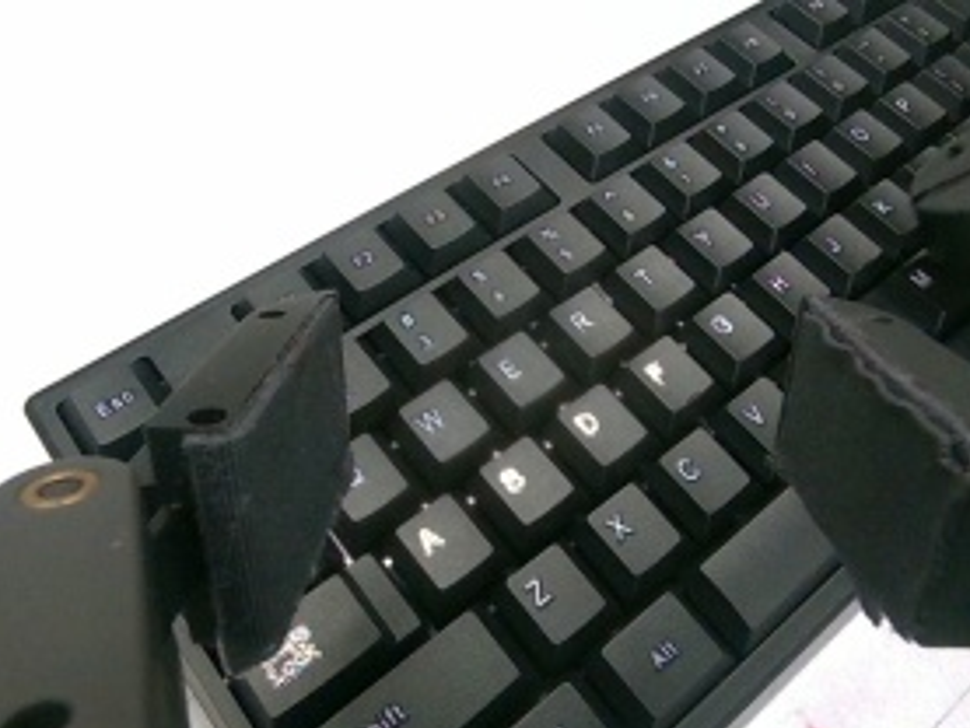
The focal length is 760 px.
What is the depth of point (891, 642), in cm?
15.1
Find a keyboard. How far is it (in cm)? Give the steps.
Location: (614, 351)
Opposite edges: (534, 125), (820, 635)
Size in pixels = √((820 − 534)² + (635 − 125)²) = 585 px
True size ≈ 13.1 cm
Distance from the camera = focal length × true size / size in pixels = 760 × 13.1 / 585 = 17.0 cm
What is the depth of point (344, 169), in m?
0.201
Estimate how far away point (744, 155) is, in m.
0.182
